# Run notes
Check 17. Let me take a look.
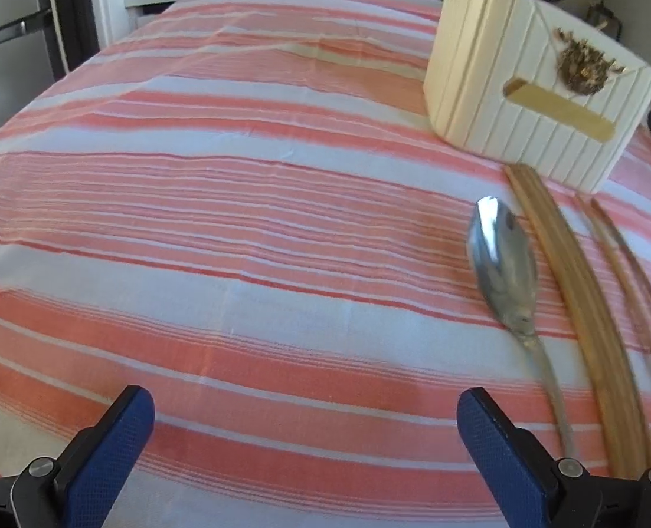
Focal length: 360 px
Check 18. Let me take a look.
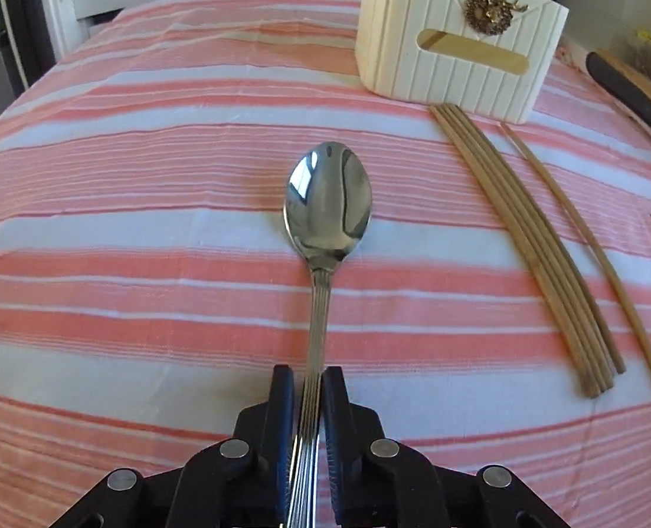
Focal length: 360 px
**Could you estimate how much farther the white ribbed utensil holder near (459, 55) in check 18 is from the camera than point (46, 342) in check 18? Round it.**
0.12 m

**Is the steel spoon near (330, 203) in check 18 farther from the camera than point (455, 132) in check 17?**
no

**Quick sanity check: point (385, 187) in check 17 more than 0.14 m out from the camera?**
yes

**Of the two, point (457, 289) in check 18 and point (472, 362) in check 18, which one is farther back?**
point (457, 289) in check 18

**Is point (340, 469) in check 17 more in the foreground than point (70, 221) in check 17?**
yes

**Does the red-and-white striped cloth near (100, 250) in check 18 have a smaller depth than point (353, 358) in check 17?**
no

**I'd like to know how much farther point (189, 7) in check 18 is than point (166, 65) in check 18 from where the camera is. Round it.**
0.18 m

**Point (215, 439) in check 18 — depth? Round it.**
0.11 m

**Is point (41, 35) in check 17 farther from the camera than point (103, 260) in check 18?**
yes

